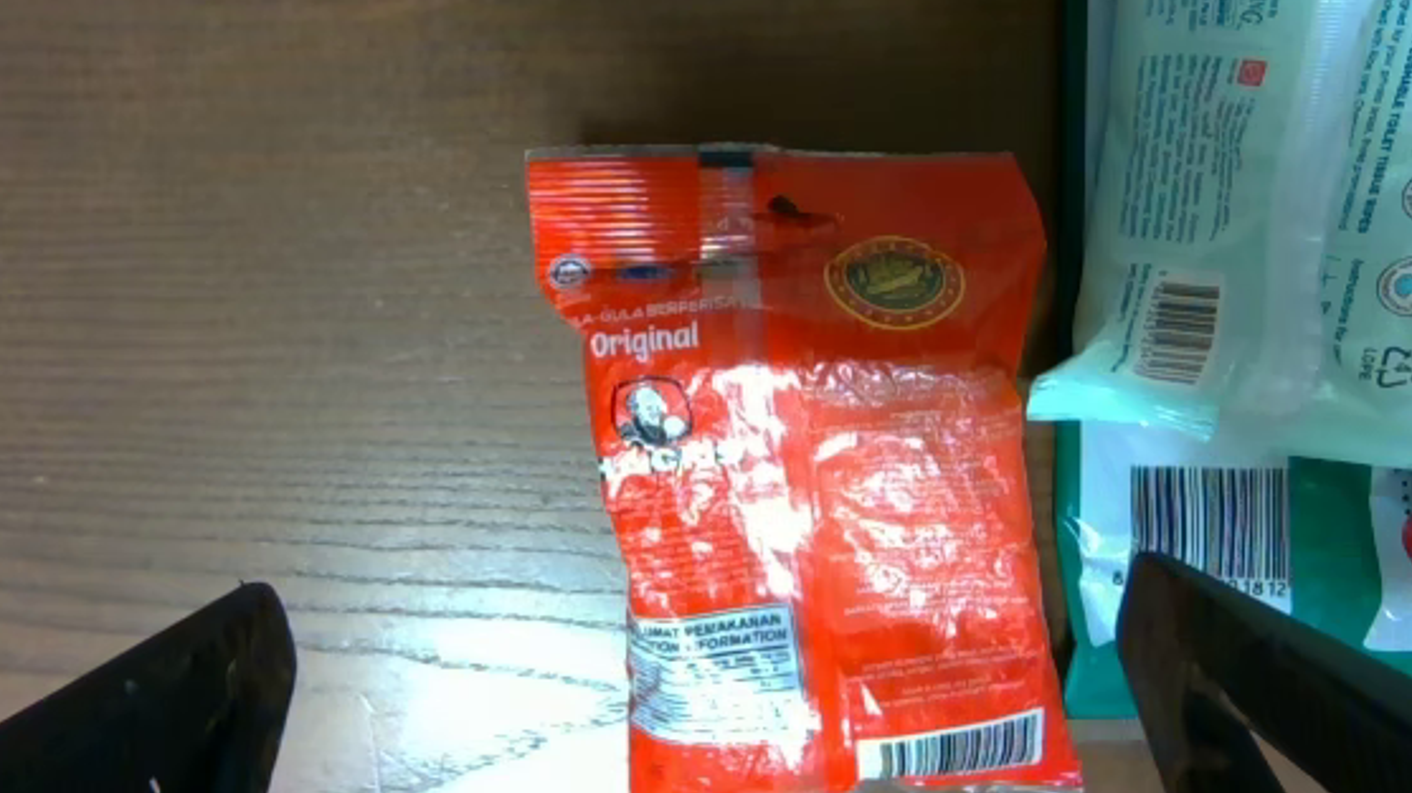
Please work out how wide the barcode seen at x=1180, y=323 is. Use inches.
0.6 inches

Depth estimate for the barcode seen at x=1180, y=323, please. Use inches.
7.0 inches

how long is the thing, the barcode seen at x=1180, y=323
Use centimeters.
2.2 centimeters

